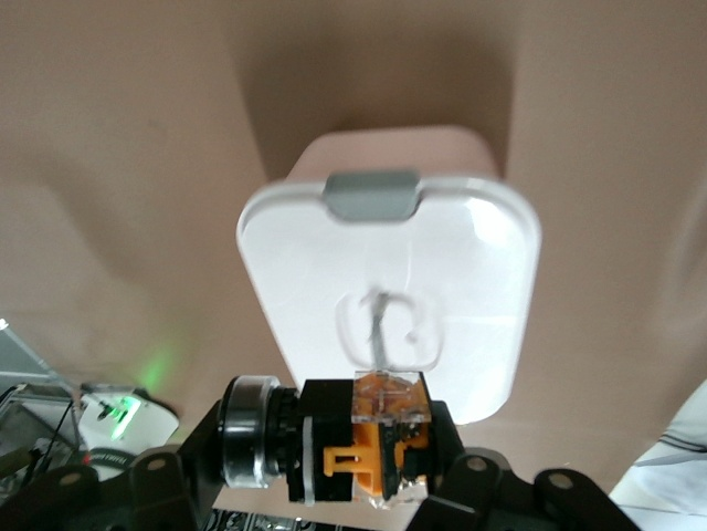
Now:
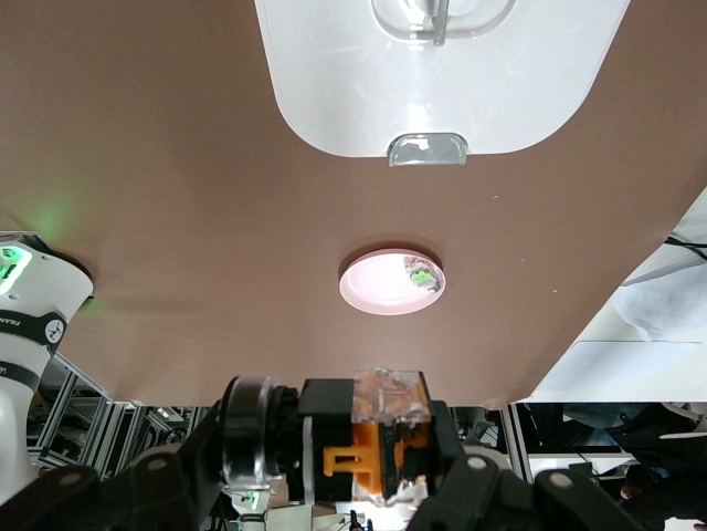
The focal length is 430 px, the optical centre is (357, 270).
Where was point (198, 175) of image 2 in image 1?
[258, 367]
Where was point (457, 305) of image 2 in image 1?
hidden
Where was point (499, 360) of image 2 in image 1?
hidden
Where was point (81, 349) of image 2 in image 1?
hidden
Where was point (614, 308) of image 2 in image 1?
[636, 484]
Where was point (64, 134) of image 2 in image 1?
[171, 340]
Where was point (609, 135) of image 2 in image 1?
[578, 366]
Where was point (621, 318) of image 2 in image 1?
[645, 492]
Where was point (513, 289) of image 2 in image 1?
[524, 458]
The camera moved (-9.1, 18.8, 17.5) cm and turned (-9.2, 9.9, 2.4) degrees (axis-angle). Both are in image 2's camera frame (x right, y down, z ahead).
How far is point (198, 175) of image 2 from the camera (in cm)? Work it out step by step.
In image 1: (258, 367)
Lens distortion: small
Corrected for the turn = (258, 367) rotated by (9.2, -9.9, -2.4) degrees = (182, 305)
Disparity in y = 305 - 175 = 130 px
Pixels from centre = 305 - 270 = 35 px
Depth = (focal length * move down - pixels from centre * move ahead) / disparity = (430 * 18.8 - 35 * 17.5) / 130 = (8084 - 612.5) / 130 = 7471.5 / 130 = 57.5 cm
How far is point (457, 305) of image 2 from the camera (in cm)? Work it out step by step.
In image 1: hidden, so can't triangulate
Estimated depth ~ 82.4 cm
